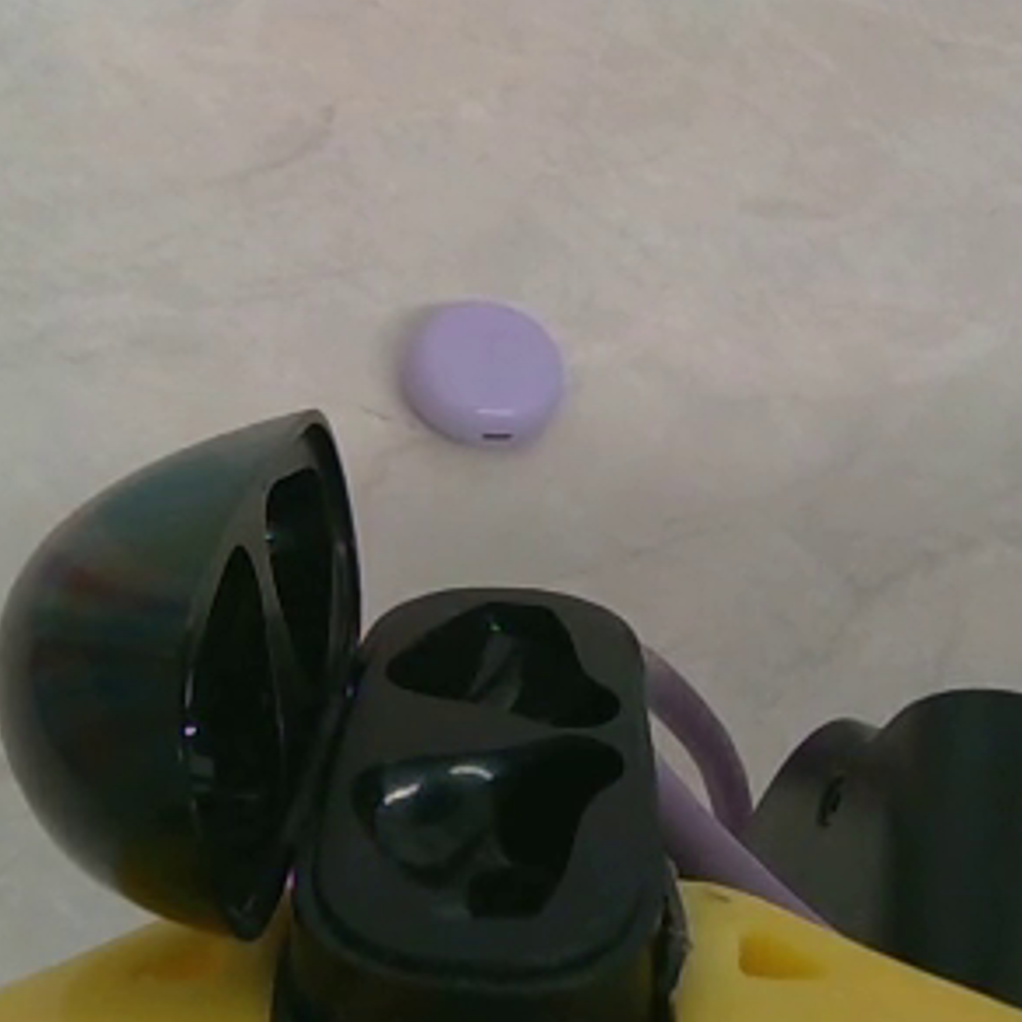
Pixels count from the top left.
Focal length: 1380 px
the round lilac case width (meters)	0.049
the round lilac case depth (meters)	0.418
